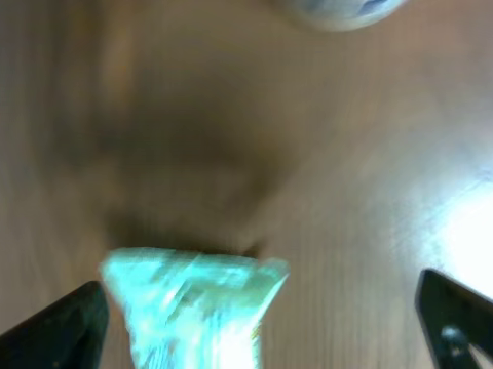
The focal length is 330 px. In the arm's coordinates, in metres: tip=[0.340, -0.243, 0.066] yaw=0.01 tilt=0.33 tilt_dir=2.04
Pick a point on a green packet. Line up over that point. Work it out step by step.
Green packet: at (192, 296)
Where the gripper would land: (278, 230)
Offset right in the image ≈ -0.042 m
Offset up in the image ≈ -0.033 m
Image right, in the arm's axes = (cos(yaw), sin(yaw)) = (cos(0.01), sin(0.01)) = (1.000, 0.010)
Image up, in the arm's axes = (-sin(yaw), cos(yaw)) = (-0.010, 1.000)
Move = offset right · image right + offset up · image up = -0.042 · (1.000, 0.010) + (-0.033) · (-0.010, 1.000) = (-0.042, -0.033) m
New position = tip + move = (0.340, -0.243) + (-0.042, -0.033) = (0.298, -0.276) m
Length of the move = √((-0.042)² + (-0.033)²) = 0.053 m
Already lined up (within 0.02 m)? 0.053 ≥ 0.02, so no
